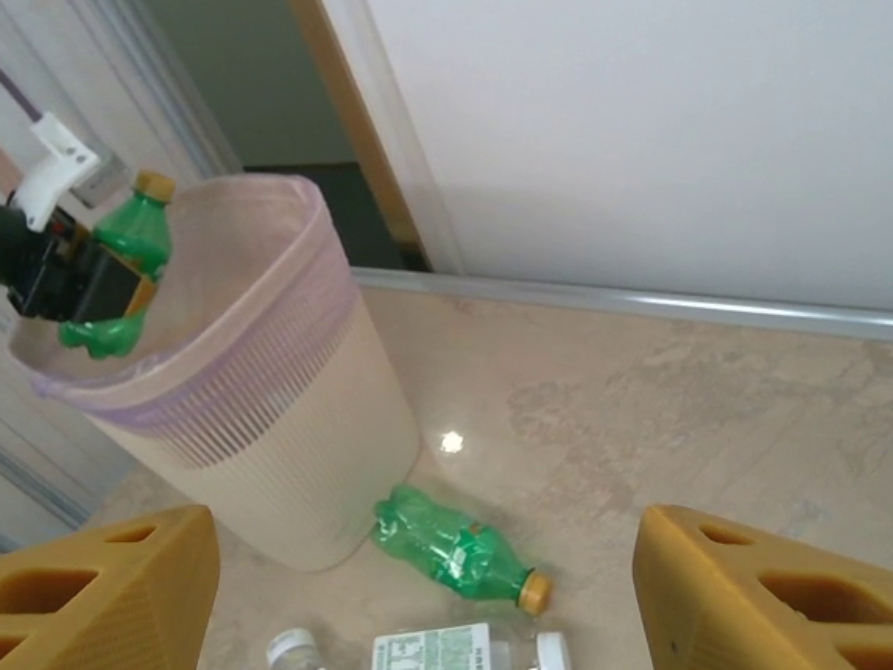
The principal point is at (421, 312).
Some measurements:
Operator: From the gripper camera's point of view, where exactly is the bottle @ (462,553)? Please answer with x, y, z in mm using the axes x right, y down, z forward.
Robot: (33, 196, 497)
